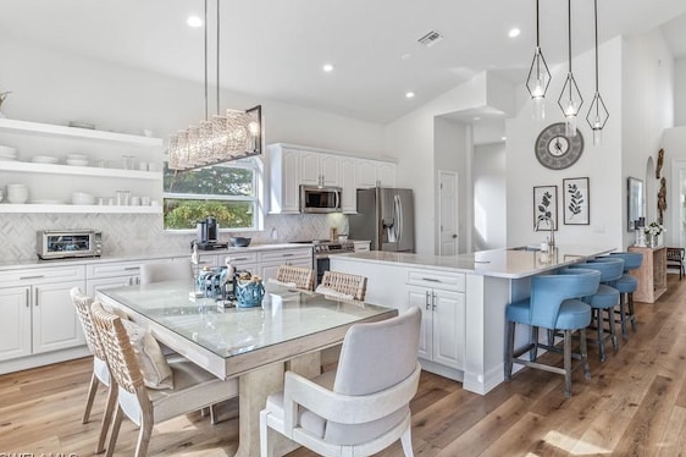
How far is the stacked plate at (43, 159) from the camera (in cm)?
387.7
